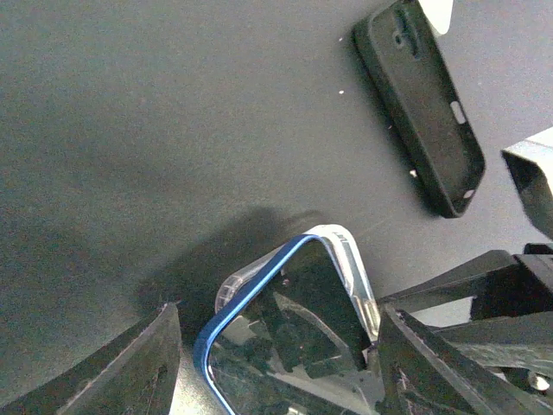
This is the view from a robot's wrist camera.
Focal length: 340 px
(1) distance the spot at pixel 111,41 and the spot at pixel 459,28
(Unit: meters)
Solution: 0.292 m.
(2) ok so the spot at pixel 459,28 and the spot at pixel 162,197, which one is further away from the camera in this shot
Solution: The spot at pixel 459,28.
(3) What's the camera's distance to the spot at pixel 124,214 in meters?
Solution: 0.117 m.
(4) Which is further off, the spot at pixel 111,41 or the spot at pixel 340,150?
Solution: The spot at pixel 340,150.
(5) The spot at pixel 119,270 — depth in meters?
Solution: 0.115 m.
